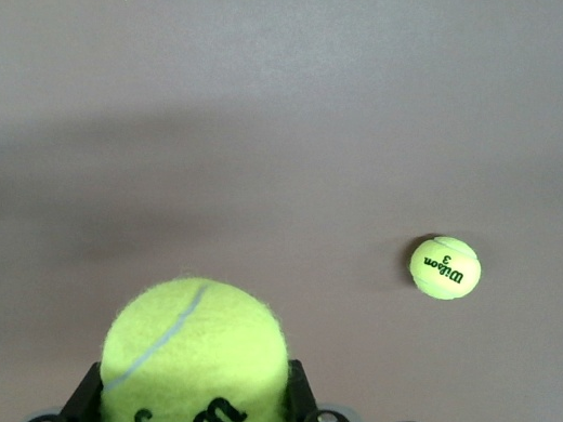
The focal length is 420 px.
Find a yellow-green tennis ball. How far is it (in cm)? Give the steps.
Pixel: (196, 359)
Edges: (102, 380), (286, 380)
Apparent size = 286 - 102 = 184 px
True size ≈ 5.5 cm
Distance from the camera = focal length * true size / apparent size = 420 * 5.5 / 184 = 12.6 cm
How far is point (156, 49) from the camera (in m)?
0.412
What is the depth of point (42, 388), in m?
0.540
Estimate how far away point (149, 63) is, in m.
0.416
